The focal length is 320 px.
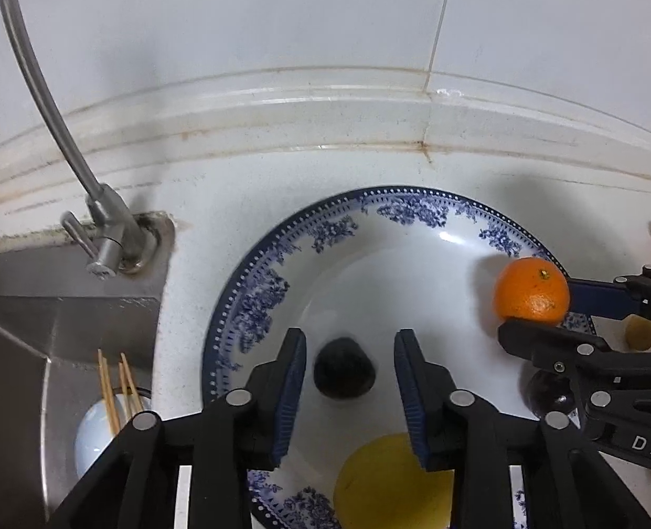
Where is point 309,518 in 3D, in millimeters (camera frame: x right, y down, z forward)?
(-9, 107, 105)

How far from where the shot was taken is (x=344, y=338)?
156 mm

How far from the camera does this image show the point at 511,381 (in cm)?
14.1

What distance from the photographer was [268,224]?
7.81 inches

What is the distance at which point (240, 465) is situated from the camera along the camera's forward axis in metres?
0.060

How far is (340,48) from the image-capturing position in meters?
0.180

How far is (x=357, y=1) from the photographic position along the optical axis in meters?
0.150

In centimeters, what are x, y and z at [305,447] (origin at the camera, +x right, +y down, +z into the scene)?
(-1.0, 8.1, 12.6)

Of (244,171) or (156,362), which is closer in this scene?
(156,362)

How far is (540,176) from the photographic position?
231 millimetres

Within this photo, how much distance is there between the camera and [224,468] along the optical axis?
0.182 feet

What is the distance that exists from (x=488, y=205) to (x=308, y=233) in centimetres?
13.3

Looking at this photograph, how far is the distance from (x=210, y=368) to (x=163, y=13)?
0.700 ft

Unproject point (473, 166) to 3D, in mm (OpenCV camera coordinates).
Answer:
(118, -79, 231)

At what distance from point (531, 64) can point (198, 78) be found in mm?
252

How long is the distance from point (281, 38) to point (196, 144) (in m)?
0.102

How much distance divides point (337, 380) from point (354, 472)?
49 mm

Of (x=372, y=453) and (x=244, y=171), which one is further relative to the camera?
(x=244, y=171)

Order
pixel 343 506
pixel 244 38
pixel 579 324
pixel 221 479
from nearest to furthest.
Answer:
pixel 221 479
pixel 343 506
pixel 579 324
pixel 244 38

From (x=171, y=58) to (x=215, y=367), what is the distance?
199 mm

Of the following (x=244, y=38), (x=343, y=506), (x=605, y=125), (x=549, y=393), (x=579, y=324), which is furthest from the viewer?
(x=605, y=125)

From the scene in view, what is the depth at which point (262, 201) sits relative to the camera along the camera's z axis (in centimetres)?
20.9
